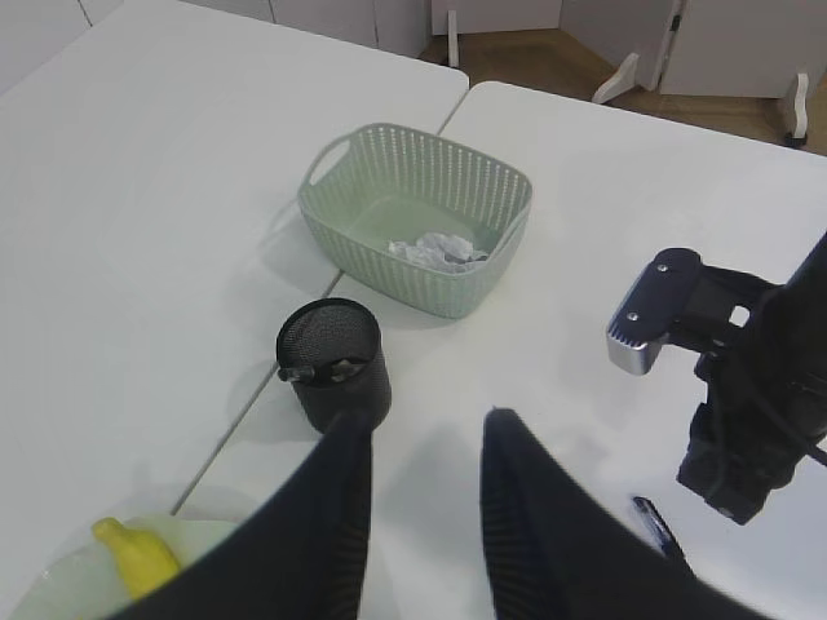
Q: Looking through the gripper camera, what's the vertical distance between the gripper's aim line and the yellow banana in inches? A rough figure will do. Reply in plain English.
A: 11 inches down in the wrist view.
